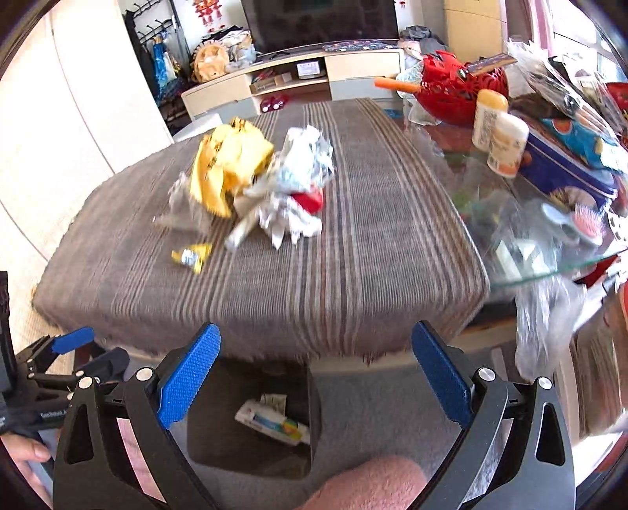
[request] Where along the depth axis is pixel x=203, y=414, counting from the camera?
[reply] around 0.466 m
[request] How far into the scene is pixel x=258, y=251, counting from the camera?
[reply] around 0.234 m
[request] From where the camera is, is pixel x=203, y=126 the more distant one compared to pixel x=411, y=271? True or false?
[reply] true
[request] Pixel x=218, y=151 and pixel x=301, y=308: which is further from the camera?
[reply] pixel x=218, y=151
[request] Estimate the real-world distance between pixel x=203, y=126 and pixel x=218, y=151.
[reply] around 1.300 m
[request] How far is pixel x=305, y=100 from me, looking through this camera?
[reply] around 1.436 m
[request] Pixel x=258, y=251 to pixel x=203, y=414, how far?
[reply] around 0.511 m
